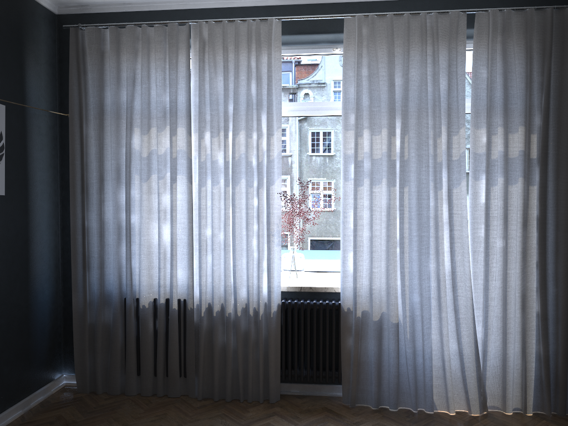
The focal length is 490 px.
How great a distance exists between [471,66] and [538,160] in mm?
918

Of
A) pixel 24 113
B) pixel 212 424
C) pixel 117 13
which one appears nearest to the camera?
pixel 212 424

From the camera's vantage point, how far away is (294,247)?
3.76m

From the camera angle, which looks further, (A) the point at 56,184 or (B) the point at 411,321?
(A) the point at 56,184

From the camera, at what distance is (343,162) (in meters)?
3.51

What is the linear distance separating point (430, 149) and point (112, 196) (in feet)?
7.67

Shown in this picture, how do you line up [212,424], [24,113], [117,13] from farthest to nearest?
[117,13] → [24,113] → [212,424]

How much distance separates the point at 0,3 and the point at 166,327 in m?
2.48

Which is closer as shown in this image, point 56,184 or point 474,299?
point 474,299

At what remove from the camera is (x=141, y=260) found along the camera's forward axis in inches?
145

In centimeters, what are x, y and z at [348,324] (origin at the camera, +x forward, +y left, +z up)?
(354, -47, -74)

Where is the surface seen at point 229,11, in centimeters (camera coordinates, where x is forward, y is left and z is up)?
(373, 41, 159)

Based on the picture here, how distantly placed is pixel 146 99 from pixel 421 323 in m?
2.56

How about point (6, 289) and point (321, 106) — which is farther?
point (321, 106)

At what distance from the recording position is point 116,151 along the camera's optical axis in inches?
144

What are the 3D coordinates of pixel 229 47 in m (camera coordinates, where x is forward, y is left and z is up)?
(3.56, 0.39, 1.25)

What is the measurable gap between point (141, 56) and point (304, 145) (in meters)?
1.40

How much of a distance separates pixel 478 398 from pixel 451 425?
1.06 ft

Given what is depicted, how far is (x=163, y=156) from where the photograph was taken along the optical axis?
3.66 metres

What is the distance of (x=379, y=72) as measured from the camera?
3456 millimetres

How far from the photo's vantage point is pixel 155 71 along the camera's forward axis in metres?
3.64

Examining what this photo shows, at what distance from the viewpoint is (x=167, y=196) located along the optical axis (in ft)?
12.1

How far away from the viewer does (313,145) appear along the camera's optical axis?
391cm
